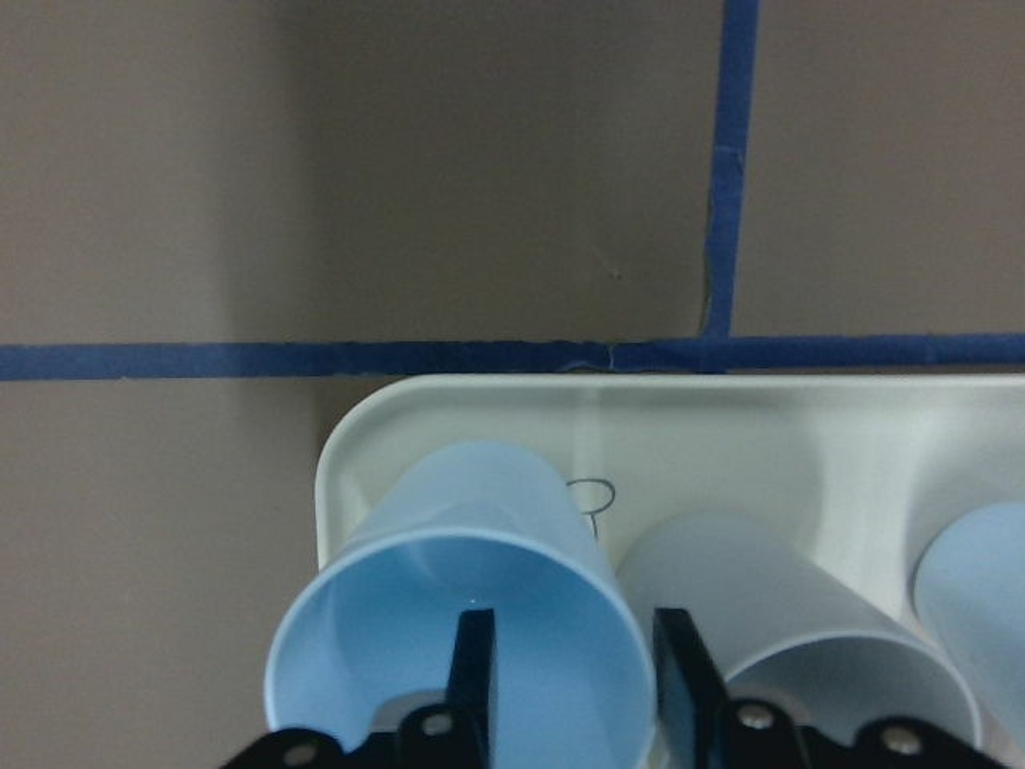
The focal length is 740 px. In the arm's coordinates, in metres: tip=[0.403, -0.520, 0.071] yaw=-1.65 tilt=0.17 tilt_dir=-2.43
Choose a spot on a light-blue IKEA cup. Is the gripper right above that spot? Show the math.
Light-blue IKEA cup: pixel (478, 529)
Going straight down, the gripper lands at: (543, 560)
Gap right in the image ≈ -0.020 m
Gap up in the image ≈ 0.033 m
Image right, in the arm's axes = (cos(yaw), sin(yaw)) = (cos(-1.65), sin(-1.65)) = (-0.079, -0.997)
Image up, in the arm's axes = (-sin(yaw), cos(yaw)) = (0.997, -0.079)
Move = gap right × image right + gap up × image up = -0.020 × (-0.079, -0.997) + 0.033 × (0.997, -0.079) = (0.034, 0.017) m
Target = tip + move = (0.403, -0.520) + (0.034, 0.017) = (0.437, -0.503) m
Length of the move = √(0.034² + 0.017²) = 0.038 m
Lined up (within 0.02 m)? 0.038 ≥ 0.02, so no
